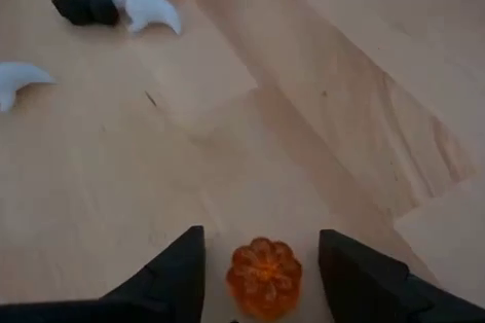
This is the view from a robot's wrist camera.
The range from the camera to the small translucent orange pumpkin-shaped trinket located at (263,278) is 4.0 inches.
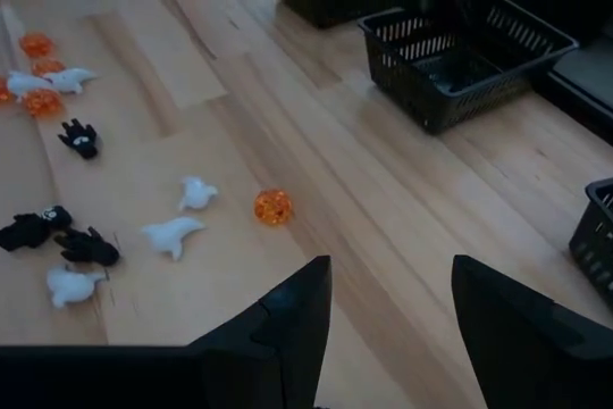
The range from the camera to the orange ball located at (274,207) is 9.4 inches.
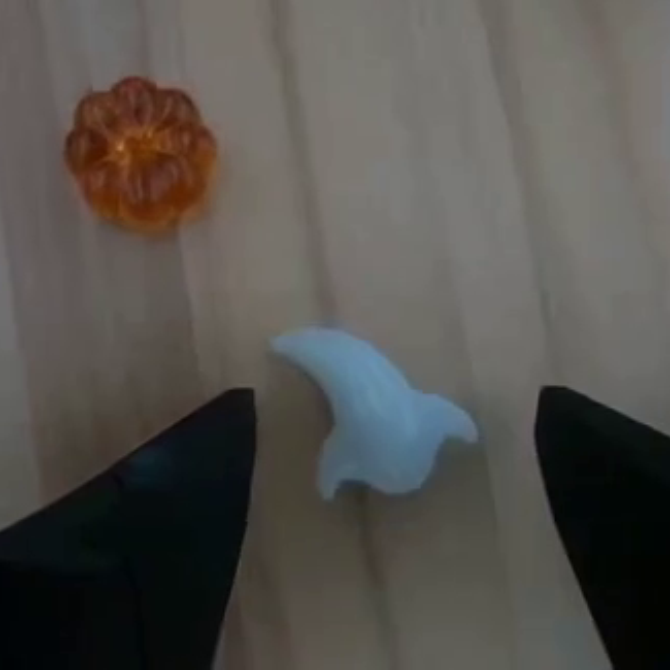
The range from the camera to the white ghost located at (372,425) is 4.4 inches.
